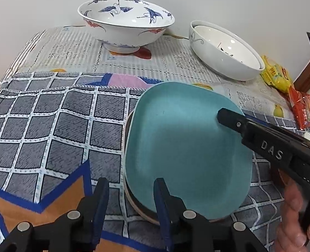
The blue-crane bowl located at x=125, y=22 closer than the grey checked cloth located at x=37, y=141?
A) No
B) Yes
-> A)
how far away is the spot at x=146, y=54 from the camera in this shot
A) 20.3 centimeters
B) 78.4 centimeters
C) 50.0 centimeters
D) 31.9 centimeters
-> D)
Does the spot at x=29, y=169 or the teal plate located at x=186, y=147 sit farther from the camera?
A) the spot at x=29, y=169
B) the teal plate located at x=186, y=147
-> B)
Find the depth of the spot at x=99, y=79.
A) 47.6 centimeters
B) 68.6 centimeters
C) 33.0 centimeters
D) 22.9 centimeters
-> D)
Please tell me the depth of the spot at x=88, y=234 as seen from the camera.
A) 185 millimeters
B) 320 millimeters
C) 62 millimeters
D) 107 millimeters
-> C)
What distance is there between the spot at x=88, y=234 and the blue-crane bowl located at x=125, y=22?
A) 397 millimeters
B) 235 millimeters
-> A)
